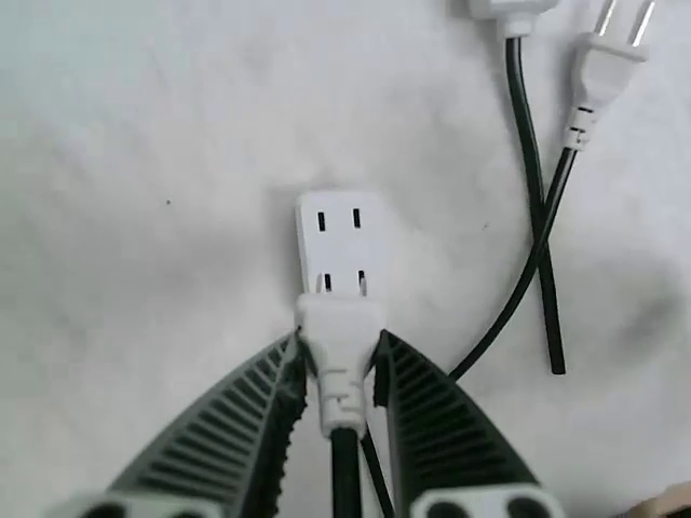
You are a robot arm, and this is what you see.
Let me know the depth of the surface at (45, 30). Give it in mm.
~159 mm

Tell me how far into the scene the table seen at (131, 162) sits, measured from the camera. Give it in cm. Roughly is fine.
~17 cm

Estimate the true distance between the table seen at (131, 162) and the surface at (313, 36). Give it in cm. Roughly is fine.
~8 cm

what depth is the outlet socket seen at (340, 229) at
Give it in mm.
~175 mm

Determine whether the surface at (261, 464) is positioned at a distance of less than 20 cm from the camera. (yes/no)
yes

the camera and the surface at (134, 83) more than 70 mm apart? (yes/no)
yes

